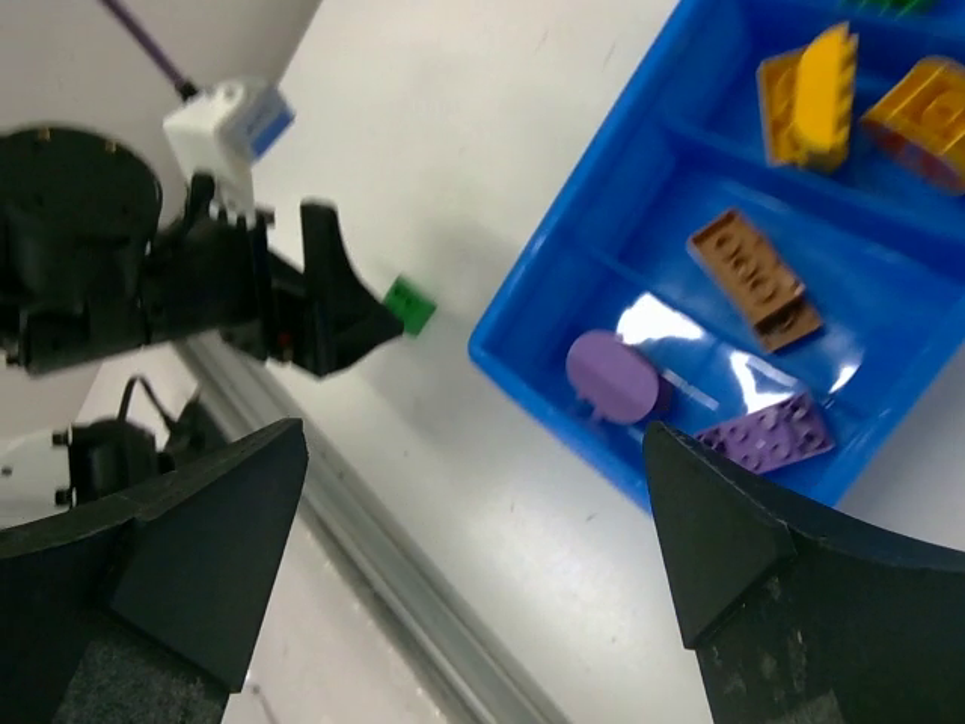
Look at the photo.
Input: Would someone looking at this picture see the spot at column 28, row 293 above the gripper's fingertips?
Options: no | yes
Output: yes
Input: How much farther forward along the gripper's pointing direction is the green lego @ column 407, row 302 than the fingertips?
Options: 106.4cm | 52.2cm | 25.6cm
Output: 25.6cm
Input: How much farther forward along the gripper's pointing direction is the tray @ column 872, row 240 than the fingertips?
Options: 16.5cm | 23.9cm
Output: 16.5cm
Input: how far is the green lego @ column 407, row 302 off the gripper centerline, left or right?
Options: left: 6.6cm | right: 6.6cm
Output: left: 6.6cm
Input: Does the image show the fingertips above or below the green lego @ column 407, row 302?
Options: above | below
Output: below
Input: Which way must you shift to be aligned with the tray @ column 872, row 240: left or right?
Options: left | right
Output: right
